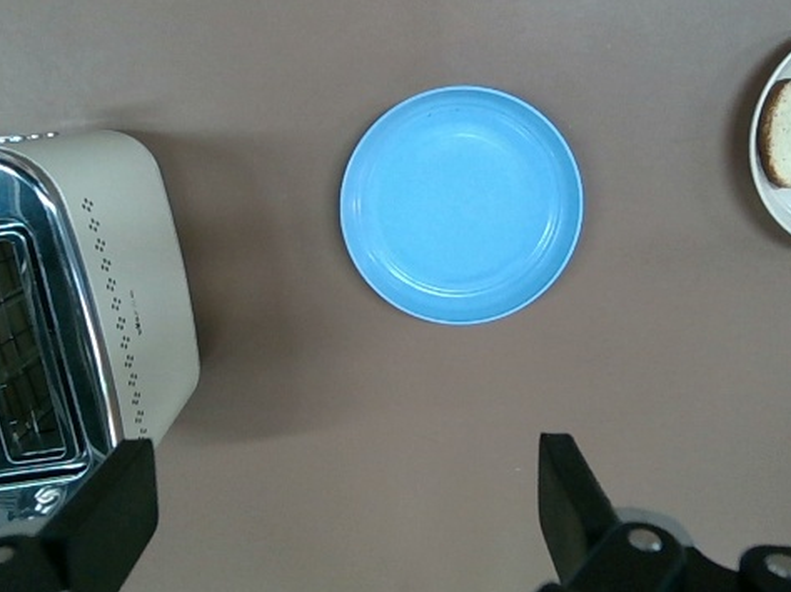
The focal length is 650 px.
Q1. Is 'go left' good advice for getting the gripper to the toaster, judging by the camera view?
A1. yes

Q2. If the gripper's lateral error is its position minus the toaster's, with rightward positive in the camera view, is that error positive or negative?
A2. positive

